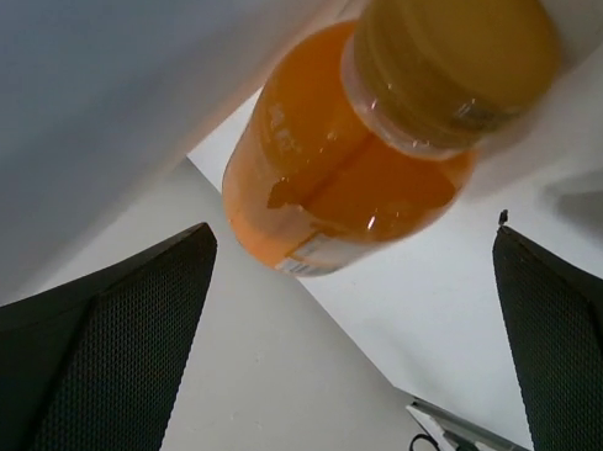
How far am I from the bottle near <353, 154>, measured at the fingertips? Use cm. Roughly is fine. 4
